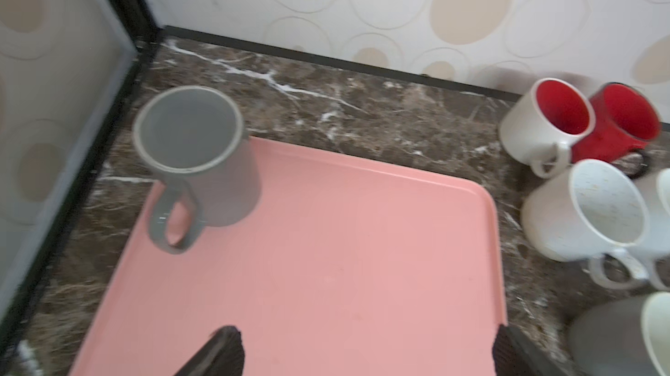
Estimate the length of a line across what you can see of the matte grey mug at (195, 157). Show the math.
Real size: about 12.7 cm
Edge pixels: (183, 86), (207, 226)
Apparent size = sqrt((207 - 183)^2 + (226 - 86)^2) = 142 px
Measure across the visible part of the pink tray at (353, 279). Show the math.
Real size: about 38.6 cm
Edge pixels: (107, 291), (502, 291)
Apparent size = 502 - 107 = 395 px
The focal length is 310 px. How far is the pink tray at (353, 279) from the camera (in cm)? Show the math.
Distance = focal length * real size / apparent size = 310 * 38.6 / 395 = 30.3 cm
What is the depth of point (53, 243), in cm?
32.6
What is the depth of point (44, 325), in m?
0.259
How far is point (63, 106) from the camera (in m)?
0.340
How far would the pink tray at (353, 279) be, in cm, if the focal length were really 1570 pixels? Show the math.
Distance = focal length * real size / apparent size = 1570 * 38.6 / 395 = 153.4 cm
